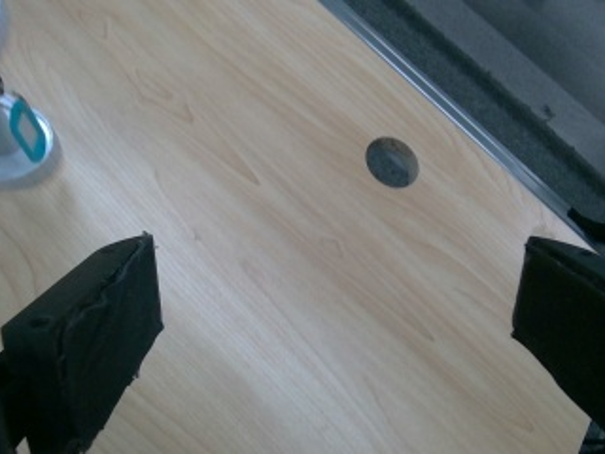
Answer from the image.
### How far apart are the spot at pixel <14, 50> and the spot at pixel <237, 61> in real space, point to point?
16.5 cm.

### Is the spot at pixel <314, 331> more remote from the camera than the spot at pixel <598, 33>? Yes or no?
No.

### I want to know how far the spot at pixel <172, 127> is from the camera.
31.1 cm.

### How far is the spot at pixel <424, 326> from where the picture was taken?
31.0 cm.

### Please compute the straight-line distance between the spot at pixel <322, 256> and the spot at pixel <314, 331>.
5.6 cm.

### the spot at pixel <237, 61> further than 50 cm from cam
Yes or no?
No.

